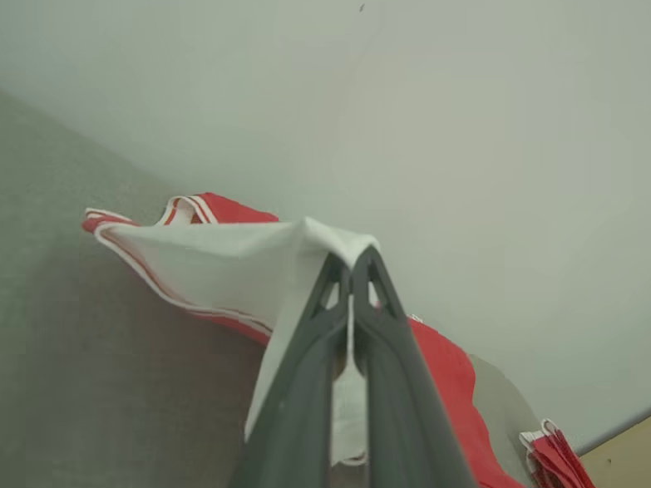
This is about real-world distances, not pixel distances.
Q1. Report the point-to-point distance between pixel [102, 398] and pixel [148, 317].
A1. 2 inches

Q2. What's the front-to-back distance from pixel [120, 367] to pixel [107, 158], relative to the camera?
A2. 4 inches

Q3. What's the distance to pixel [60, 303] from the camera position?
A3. 9 inches

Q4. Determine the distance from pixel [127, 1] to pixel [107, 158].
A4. 8 inches

